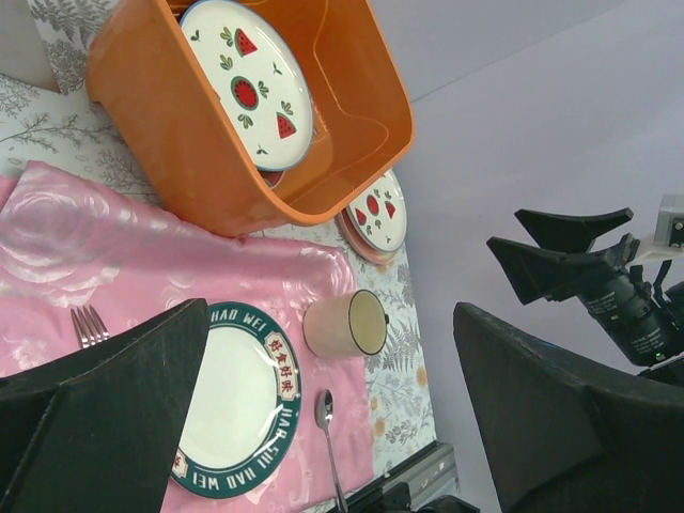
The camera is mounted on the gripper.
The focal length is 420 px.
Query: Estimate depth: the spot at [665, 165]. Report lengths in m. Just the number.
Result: 0.660
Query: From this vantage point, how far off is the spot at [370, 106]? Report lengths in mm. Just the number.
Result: 640
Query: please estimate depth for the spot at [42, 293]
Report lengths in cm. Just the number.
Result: 34.3
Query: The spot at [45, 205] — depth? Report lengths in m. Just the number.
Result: 0.338
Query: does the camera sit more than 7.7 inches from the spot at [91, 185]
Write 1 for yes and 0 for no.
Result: 1
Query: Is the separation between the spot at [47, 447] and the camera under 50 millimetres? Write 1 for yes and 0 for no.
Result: 0
